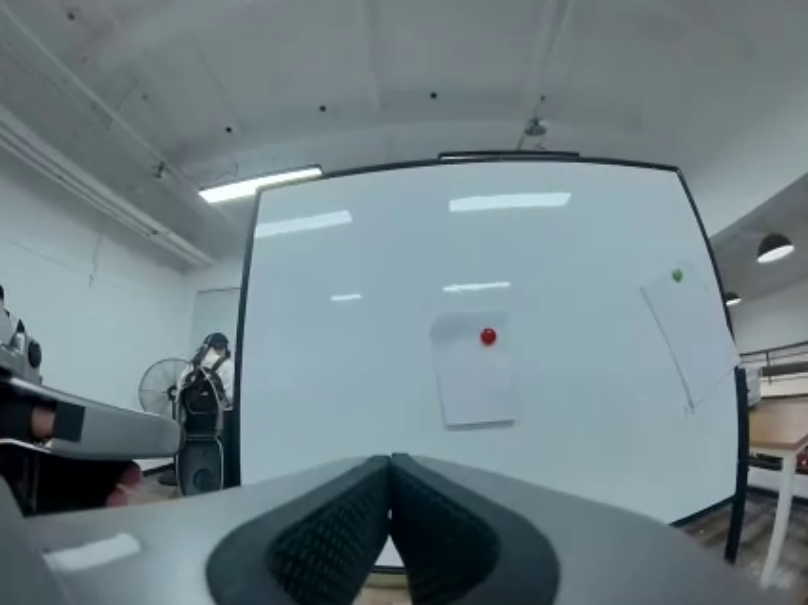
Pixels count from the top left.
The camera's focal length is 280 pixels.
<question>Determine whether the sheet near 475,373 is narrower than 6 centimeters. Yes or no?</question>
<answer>No</answer>
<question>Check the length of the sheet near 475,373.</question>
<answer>20.9 centimeters</answer>
